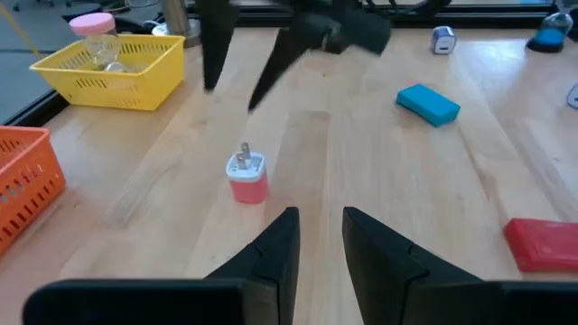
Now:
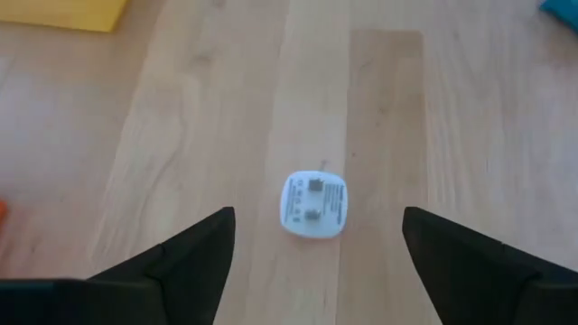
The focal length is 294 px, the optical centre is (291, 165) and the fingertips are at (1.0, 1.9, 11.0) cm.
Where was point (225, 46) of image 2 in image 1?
[217, 117]
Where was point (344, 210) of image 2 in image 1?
[261, 167]
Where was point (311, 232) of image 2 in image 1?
[240, 174]
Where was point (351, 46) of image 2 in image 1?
[289, 117]
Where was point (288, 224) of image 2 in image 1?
[229, 172]
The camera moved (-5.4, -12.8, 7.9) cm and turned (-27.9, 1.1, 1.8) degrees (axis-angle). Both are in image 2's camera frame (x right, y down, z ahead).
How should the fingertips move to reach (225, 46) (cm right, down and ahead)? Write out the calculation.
Match in image 1: (217, 117)
Lens distortion: small
With the camera's turn undone = (217, 117) rotated by (27.9, -1.1, -1.8) degrees = (188, -55)
Parallax in y = -55 - 46 = -101 px
Pixels from centre = -55 - 165 = -220 px
Depth = (focal length * move down - pixels from centre * move ahead) / parallax = (294 * (-12.8) - (-220) * 7.9) / (-101) = (-3763.2 - (-1738)) / (-101) = -2025.2 / (-101) = 20.1 cm
Right of the camera = (x - centre x) * depth / focal length = (225 - 291) * 20.1 / 294 = -4.5 cm
Down from the camera = (y - centre y) * depth / focal length = (46 - 165) * 20.1 / 294 = -8.1 cm
Offset = (right, down, depth) - fingertips = (-4.5, -8.1, 20.1) - (1.0, 1.9, 11.0) = (-5.5, -10.0, 9.1) cm
Between the fingers? no
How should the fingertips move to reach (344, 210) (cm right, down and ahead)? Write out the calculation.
Match in image 1: (261, 167)
Lens distortion: small
With the camera's turn undone = (261, 167) rotated by (27.9, -1.1, -1.8) degrees = (249, 13)
Parallax in y = 13 - 210 = -197 px
Pixels from centre = 13 - 165 = -152 px
Depth = (focal length * move down - pixels from centre * move ahead) / parallax = (294 * (-12.8) - (-152) * 7.9) / (-197) = (-3763.2 - (-1200.8)) / (-197) = -2562.4 / (-197) = 13.0 cm
Right of the camera = (x - centre x) * depth / focal length = (344 - 291) * 13.0 / 294 = 2.3 cm
Down from the camera = (y - centre y) * depth / focal length = (210 - 165) * 13.0 / 294 = 2.0 cm
Offset = (right, down, depth) - fingertips = (2.3, 2.0, 13.0) - (1.0, 1.9, 11.0) = (1.3, 0.1, 2.0) cm
Between the fingers? no
